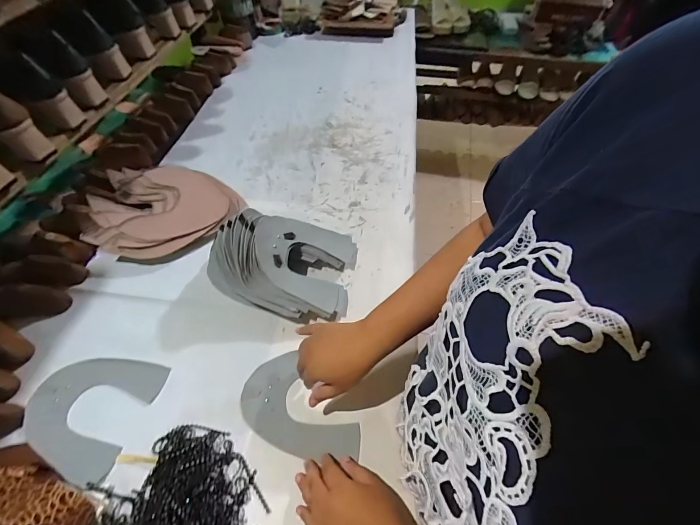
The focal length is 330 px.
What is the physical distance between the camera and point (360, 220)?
2.115 feet

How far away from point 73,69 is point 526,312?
89.0 cm

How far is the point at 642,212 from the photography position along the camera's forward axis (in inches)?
6.01

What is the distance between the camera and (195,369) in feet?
1.58

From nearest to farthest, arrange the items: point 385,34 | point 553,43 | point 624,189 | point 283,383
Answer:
point 624,189, point 283,383, point 385,34, point 553,43

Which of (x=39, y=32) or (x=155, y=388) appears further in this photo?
(x=39, y=32)

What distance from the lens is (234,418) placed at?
43.9cm

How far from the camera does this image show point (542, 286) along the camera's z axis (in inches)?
7.02

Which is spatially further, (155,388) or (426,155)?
(426,155)

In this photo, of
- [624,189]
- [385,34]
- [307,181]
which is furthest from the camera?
[385,34]

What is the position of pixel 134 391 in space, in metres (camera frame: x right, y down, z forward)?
(-0.302, 0.180, 0.463)

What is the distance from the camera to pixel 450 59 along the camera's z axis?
152.0 cm

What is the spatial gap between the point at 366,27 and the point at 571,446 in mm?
1347

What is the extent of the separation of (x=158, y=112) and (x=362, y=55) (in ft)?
2.34

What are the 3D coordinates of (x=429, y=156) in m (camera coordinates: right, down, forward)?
(0.474, -0.634, 1.970)

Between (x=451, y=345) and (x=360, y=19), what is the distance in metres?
1.27

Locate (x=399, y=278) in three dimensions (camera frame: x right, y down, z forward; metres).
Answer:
(0.083, 0.027, 0.558)

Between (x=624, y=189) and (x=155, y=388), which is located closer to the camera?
(x=624, y=189)

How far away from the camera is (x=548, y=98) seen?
63.83 inches

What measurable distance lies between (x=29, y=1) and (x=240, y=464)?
809 millimetres

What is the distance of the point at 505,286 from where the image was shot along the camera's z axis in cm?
19.7

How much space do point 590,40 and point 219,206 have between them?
1810mm

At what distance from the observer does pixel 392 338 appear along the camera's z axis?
37.7 centimetres
